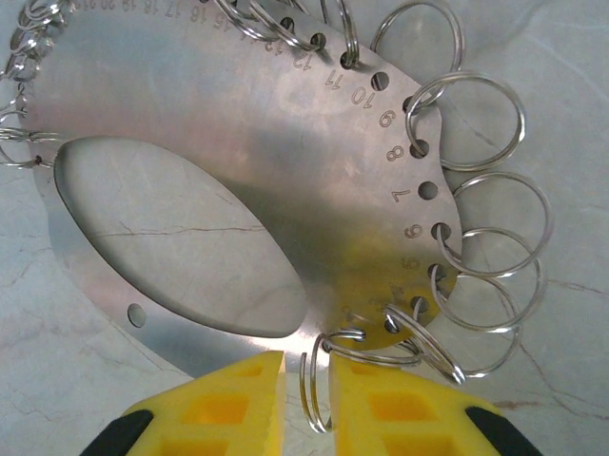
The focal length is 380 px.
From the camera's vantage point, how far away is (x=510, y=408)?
8.5 cm

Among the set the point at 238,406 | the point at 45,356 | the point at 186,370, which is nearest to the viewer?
the point at 238,406

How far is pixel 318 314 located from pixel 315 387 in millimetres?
22

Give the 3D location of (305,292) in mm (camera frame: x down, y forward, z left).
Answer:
(18, 105, -2)

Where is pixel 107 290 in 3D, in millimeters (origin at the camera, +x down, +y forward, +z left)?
(24, 145, 75)

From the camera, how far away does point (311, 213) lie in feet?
0.333

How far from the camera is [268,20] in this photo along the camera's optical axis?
0.100 meters

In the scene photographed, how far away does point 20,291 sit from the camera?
0.573ft

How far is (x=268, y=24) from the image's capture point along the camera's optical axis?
3.94 inches

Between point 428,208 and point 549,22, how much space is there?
0.143ft

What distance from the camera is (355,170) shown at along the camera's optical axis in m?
0.095

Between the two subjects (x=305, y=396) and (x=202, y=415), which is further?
(x=305, y=396)

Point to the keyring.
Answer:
(349, 40)

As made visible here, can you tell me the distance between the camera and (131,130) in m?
0.129

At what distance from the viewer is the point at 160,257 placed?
0.427 ft

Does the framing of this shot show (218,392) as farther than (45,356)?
No

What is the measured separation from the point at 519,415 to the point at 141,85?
0.143 m

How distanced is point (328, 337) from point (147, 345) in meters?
0.075
